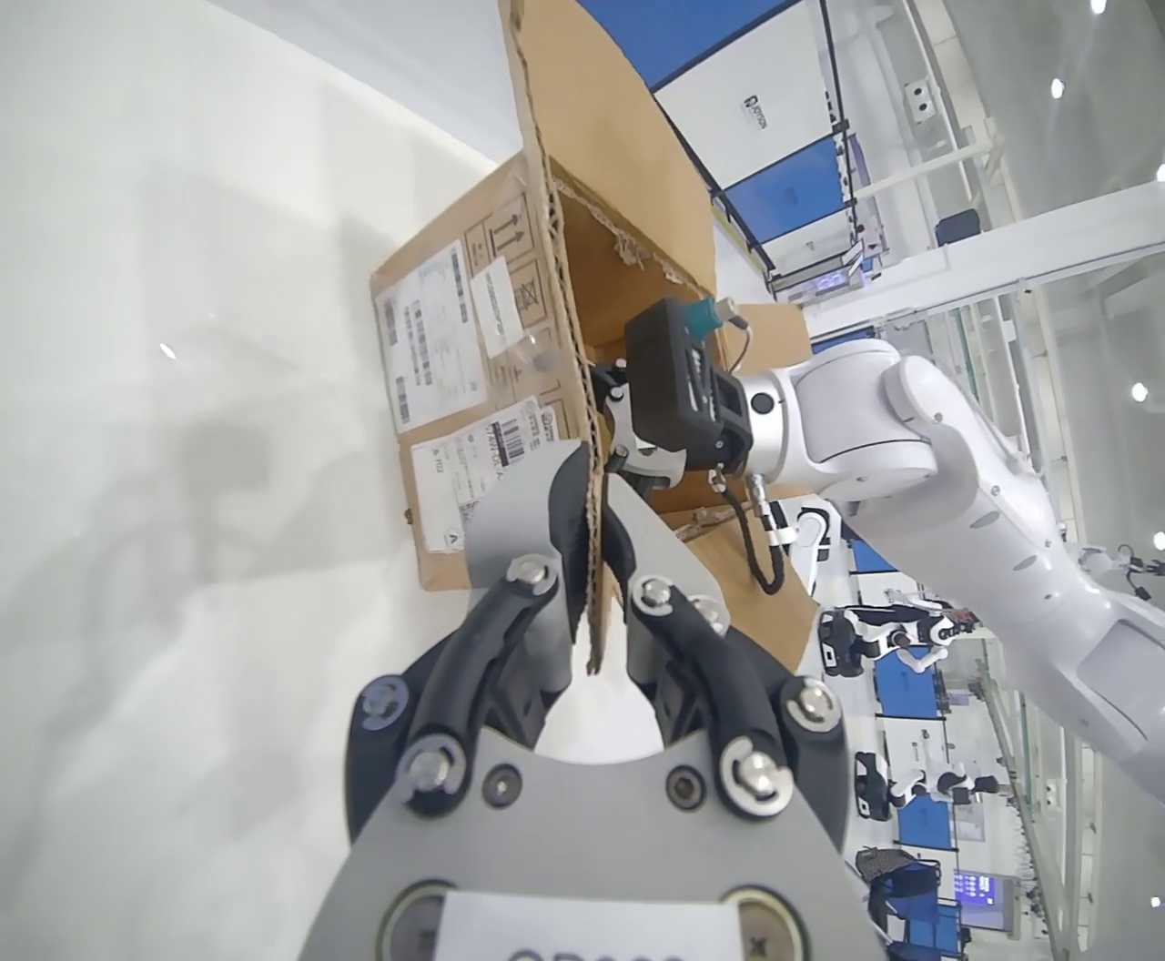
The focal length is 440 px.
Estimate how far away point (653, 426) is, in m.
0.199
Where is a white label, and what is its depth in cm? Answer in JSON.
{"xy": [491, 288], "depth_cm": 21.7}
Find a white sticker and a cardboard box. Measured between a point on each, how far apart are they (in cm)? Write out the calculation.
White sticker: at (430, 348), depth ≈ 25.7 cm
Cardboard box: at (531, 275), depth ≈ 19.6 cm
Offset across the image ≈ 7.1 cm
Depth offset = 25.7 - 19.6 = 6.1 cm
Total distance = sqrt(offset across the image^2 + depth offset^2) = sqrt(7.1^2 + 6.1^2) = 9.4 cm
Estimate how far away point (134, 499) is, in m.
0.193
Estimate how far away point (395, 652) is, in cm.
28.4
